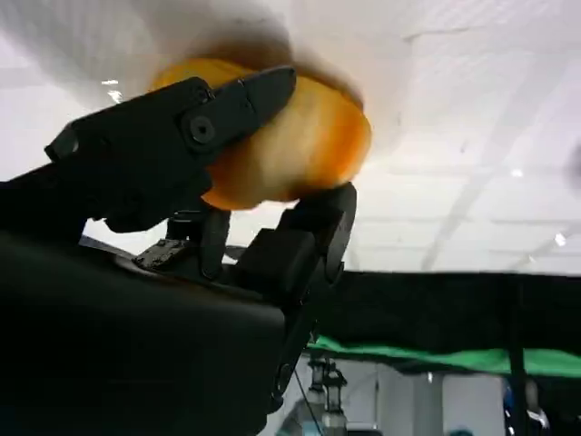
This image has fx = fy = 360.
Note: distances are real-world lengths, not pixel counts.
1. How far is the spot at [418, 307] from the spot at [483, 143]? No need to be exact.
About 68 cm.
2. How much distance separates the camera from the spot at [412, 417]? No need to be exact.
About 164 cm.
3. Which is further into the scene, the spot at [517, 295] or the spot at [483, 143]?
The spot at [517, 295].
4. i need the depth for the spot at [418, 307]
No need to be exact.
About 78 cm.
5. Which object, the spot at [462, 336] or the spot at [14, 119], has more distance to the camera?
The spot at [462, 336].
6. The spot at [489, 105]: less than 9 cm from camera? (Y/N)
N.
